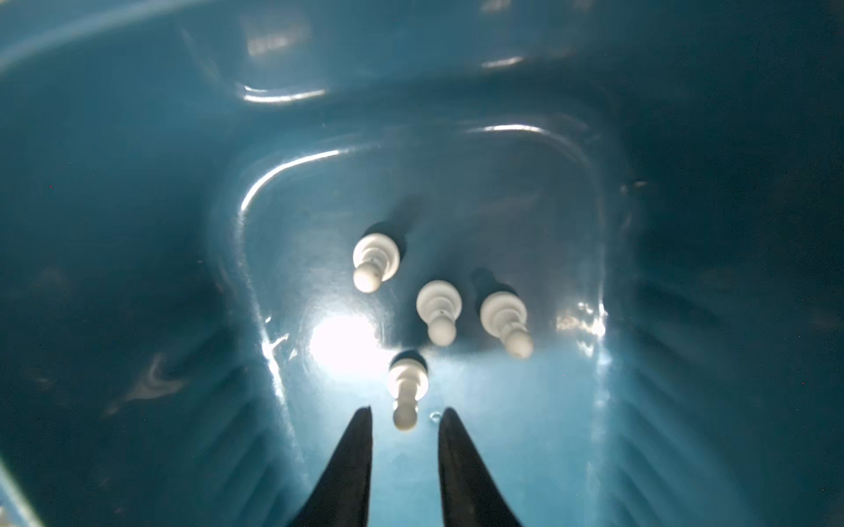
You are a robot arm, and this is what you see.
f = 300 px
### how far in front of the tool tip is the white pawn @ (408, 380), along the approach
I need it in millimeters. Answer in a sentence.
Along where the gripper points, the separation between its tips and the white pawn @ (408, 380) is 19 millimetres.

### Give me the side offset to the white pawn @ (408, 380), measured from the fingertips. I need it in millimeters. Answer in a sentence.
The left/right gap between the gripper fingers and the white pawn @ (408, 380) measures 2 millimetres right.

